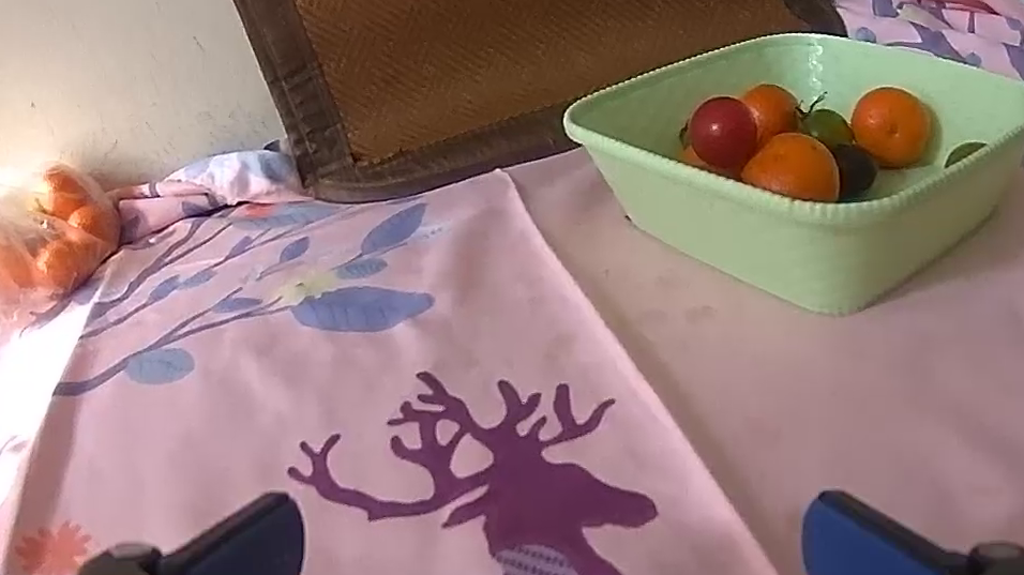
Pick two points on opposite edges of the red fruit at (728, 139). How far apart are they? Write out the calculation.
Physical size ~ 2.9 cm
Opposite edges: (697, 108), (748, 159)
Size in the image = sqrt((748 - 697)**2 + (159 - 108)**2) = 72 px
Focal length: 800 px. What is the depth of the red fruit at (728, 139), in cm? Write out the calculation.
Depth = focal length * physical size / size in the image = 800 * 2.9 / 72 = 32.2 cm
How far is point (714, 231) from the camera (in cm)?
29.4
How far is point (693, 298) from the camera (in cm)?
30.0
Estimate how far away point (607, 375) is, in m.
0.270
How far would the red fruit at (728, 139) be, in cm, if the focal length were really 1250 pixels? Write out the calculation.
Depth = focal length * physical size / size in the image = 1250 * 2.9 / 72 = 50.3 cm
